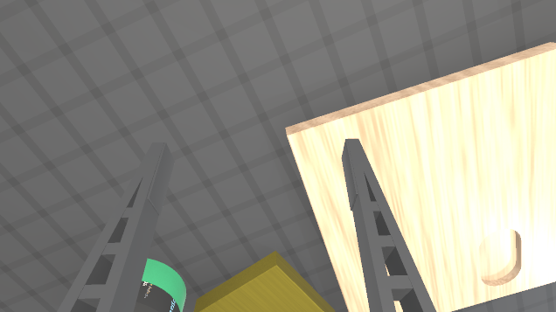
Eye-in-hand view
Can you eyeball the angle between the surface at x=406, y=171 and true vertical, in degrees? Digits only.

90

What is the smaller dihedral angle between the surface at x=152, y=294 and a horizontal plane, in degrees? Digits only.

90

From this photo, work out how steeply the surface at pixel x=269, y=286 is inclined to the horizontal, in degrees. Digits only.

0

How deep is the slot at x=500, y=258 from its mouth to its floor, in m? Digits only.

0.004

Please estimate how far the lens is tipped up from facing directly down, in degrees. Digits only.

27

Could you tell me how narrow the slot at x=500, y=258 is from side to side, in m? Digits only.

0.025

